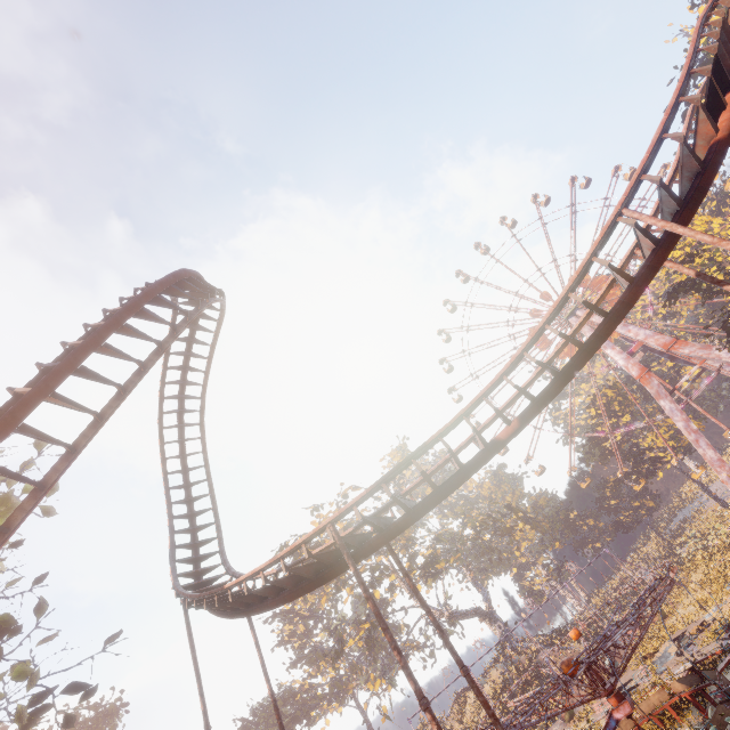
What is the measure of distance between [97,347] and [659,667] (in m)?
34.2

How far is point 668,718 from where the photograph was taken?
609 inches

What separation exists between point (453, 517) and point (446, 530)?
438 cm

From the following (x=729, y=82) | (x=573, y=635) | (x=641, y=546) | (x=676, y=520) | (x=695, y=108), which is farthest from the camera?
(x=641, y=546)

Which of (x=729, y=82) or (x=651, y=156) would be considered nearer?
(x=651, y=156)

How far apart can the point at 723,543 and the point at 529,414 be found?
38.4 metres

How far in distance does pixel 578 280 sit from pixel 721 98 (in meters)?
5.07

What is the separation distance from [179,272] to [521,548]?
242ft

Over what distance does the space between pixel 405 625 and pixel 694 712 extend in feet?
178

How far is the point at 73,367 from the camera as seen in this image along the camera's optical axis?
9.03 m

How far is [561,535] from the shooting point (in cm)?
7462

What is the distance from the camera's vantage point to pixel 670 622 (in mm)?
29375

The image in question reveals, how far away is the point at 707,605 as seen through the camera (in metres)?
25.3

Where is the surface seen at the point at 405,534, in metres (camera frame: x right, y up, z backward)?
(4.94, -20.65, -44.50)

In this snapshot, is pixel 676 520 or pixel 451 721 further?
pixel 676 520

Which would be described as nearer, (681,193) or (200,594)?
(681,193)

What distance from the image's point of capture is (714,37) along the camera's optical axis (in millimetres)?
8750

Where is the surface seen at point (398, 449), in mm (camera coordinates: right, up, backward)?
(6073, -15337, -65875)

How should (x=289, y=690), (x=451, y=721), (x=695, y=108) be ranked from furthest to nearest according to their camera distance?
(x=289, y=690) > (x=451, y=721) > (x=695, y=108)

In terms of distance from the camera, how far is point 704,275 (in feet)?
27.5

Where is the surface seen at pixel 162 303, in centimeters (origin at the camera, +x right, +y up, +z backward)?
(-667, 201, -1203)

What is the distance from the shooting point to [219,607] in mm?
12430

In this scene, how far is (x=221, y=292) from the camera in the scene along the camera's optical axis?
1619 centimetres
